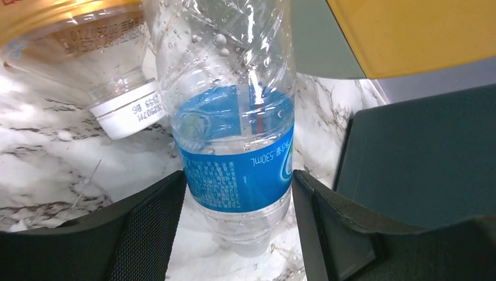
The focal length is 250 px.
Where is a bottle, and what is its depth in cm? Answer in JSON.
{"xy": [221, 39], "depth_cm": 9.8}
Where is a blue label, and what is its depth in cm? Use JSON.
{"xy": [238, 182], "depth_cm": 11.9}
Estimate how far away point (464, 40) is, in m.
0.124
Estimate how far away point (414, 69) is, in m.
0.147
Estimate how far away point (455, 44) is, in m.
0.127
